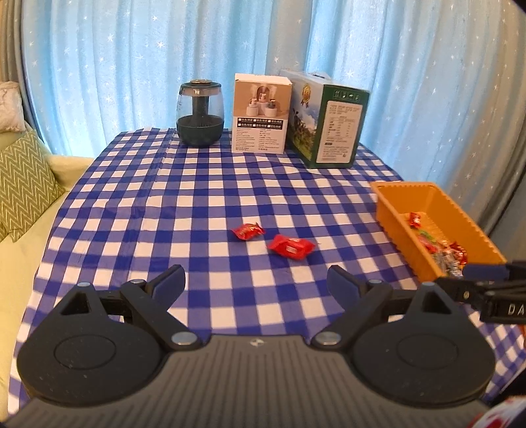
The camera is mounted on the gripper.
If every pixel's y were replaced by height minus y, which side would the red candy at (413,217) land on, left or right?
Right
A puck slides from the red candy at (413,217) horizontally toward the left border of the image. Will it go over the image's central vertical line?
Yes
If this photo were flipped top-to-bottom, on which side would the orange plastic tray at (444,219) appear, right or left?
Right
